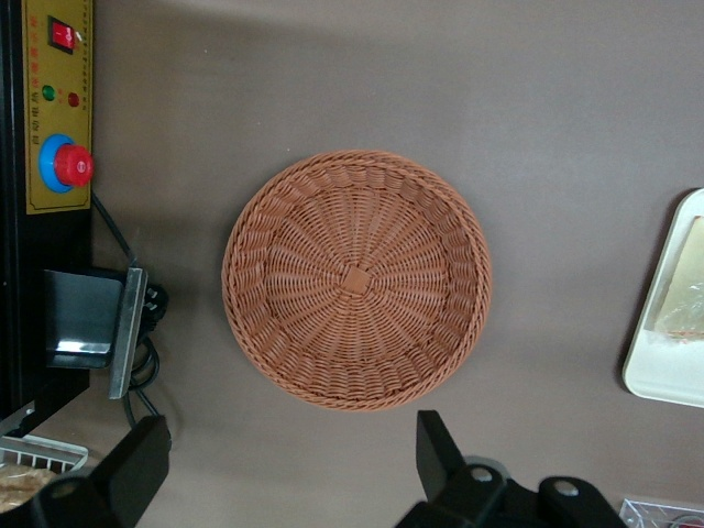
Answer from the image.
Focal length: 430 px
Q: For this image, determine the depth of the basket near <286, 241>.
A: The basket near <286, 241> sits 50.0 cm from the camera.
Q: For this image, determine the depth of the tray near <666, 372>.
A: The tray near <666, 372> sits 53.8 cm from the camera.
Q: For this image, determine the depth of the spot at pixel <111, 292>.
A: The spot at pixel <111, 292> sits 45.5 cm from the camera.
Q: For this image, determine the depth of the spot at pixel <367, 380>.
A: The spot at pixel <367, 380> sits 51.6 cm from the camera.
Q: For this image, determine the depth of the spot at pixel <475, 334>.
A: The spot at pixel <475, 334> sits 47.7 cm from the camera.
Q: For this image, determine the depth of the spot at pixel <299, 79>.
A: The spot at pixel <299, 79> sits 47.6 cm from the camera.
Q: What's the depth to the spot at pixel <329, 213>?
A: The z-distance from the camera to the spot at pixel <329, 213> is 49.3 cm.
